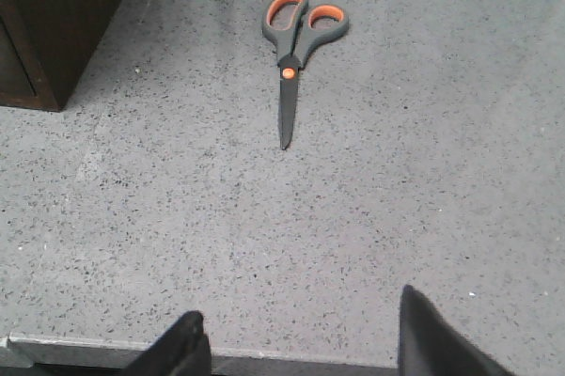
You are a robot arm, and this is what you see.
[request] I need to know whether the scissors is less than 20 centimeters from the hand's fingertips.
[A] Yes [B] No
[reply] [B] No
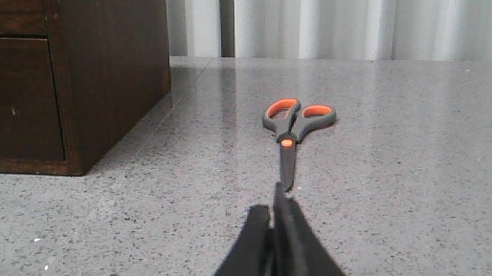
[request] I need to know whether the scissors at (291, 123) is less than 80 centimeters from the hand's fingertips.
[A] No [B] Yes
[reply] [B] Yes
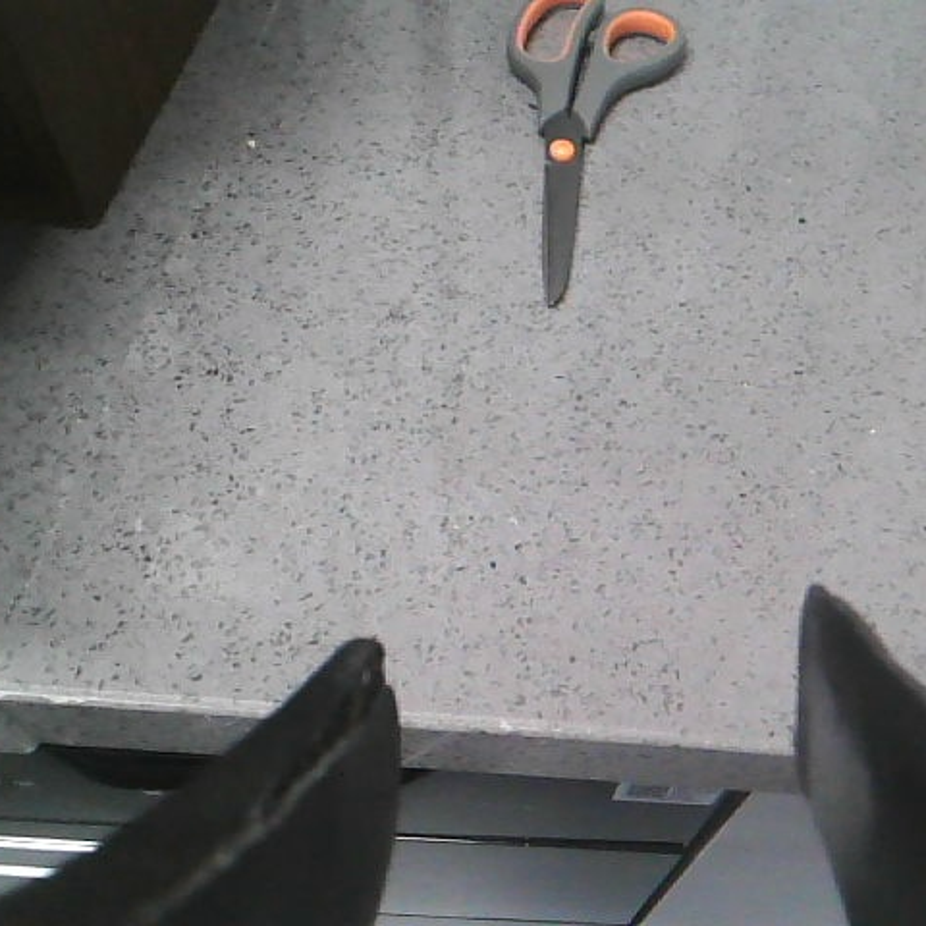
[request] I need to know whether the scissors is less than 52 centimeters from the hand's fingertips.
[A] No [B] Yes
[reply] [B] Yes
